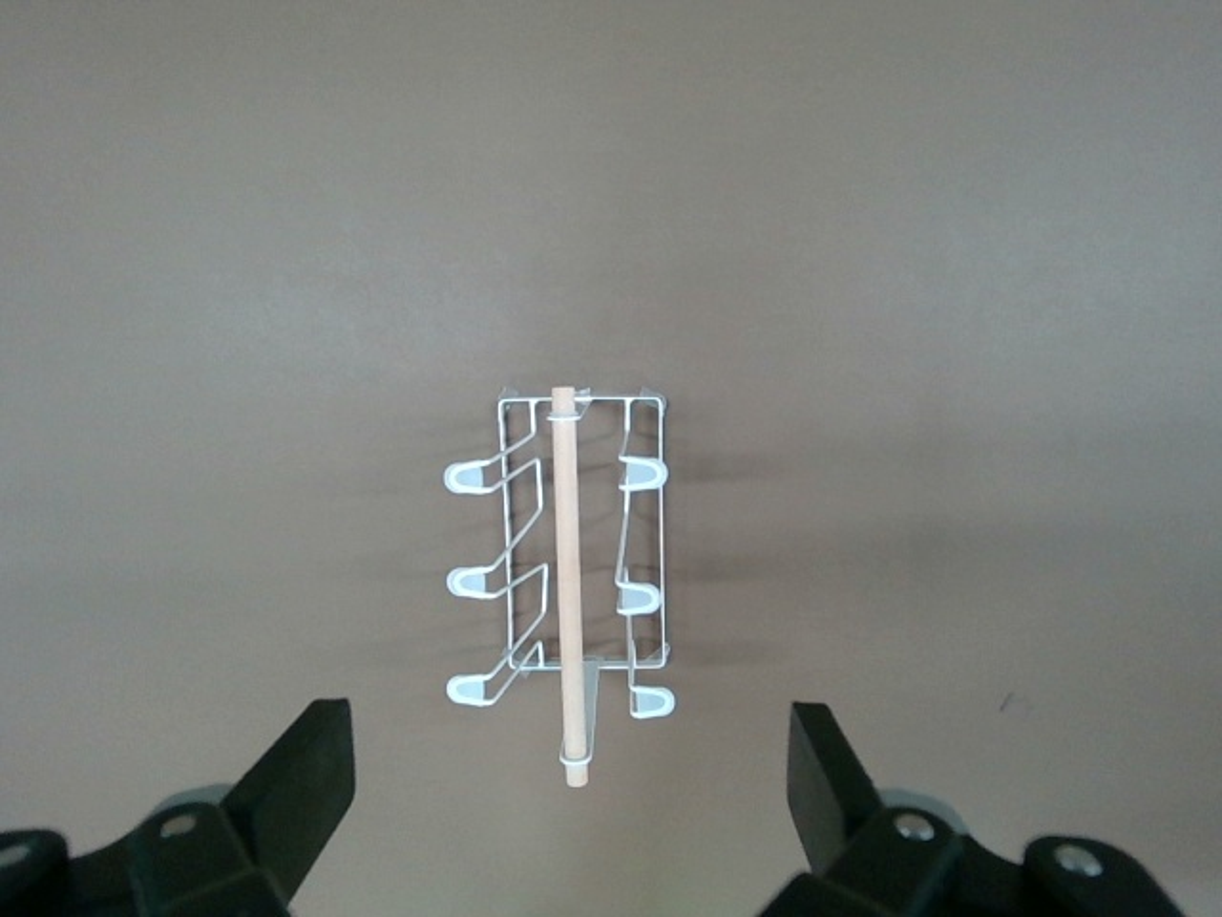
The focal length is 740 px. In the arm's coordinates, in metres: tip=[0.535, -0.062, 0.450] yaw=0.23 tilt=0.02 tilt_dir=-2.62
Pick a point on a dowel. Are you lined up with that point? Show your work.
Dowel: at (562, 396)
Where the gripper would land: (616, 490)
Offset right in the image ≈ -0.026 m
Offset up in the image ≈ 0.078 m
Image right, in the arm's axes = (cos(yaw), sin(yaw)) = (cos(0.23), sin(0.23)) = (0.974, 0.228)
Image up, in the arm's axes = (-sin(yaw), cos(yaw)) = (-0.228, 0.974)
Move = offset right * image right + offset up * image up = -0.026 * (0.974, 0.228) + 0.078 * (-0.228, 0.974) = (-0.043, 0.070) m
Target = tip + move = (0.535, -0.062) + (-0.043, 0.070) = (0.492, 0.008) m
Length of the move = sqrt((-0.043)^2 + 0.070^2) = 0.082 m
Lined up (within 0.02 m)? 0.082 >= 0.02, so no
